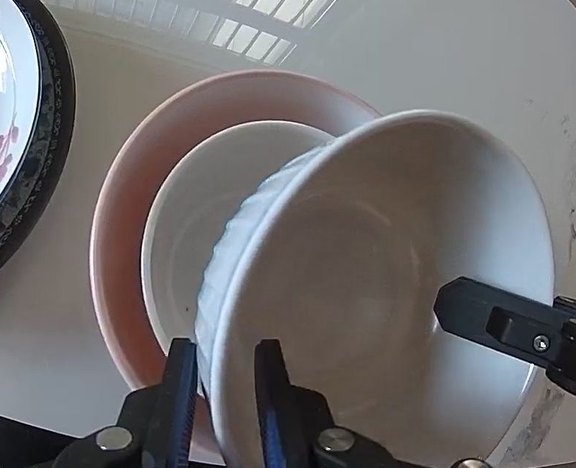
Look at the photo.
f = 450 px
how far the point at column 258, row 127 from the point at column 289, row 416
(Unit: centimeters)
approx. 10.7 cm
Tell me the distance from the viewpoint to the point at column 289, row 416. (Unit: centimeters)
approx. 8.5 cm
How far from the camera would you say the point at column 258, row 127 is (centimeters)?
approx. 16.1 cm
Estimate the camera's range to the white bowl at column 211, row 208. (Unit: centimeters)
approx. 15.6 cm
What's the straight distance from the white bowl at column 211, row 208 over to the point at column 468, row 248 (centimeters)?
approx. 9.4 cm
